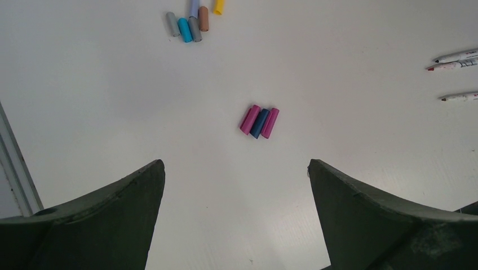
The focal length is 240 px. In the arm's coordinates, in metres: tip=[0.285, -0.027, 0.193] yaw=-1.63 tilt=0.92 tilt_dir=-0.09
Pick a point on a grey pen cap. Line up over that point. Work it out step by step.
Grey pen cap: pixel (193, 21)
Spot straight below the gripper: (235, 154)
Error right in the picture ≈ -0.055 m
Error up in the picture ≈ 0.181 m
Picture right, in the arm's axes = (cos(yaw), sin(yaw)) = (cos(-1.63), sin(-1.63)) = (-0.059, -0.998)
Picture up, in the arm's axes = (-sin(yaw), cos(yaw)) = (0.998, -0.059)
Move = error right * picture right + error up * picture up = -0.055 * (-0.059, -0.998) + 0.181 * (0.998, -0.059) = (0.184, 0.044) m
Goal = tip + move = (0.285, -0.027) + (0.184, 0.044) = (0.469, 0.017) m
Distance to move = sqrt(0.184^2 + 0.044^2) = 0.189 m
Lined up to begin with (within 0.02 m)? 0.189 >= 0.02, so no
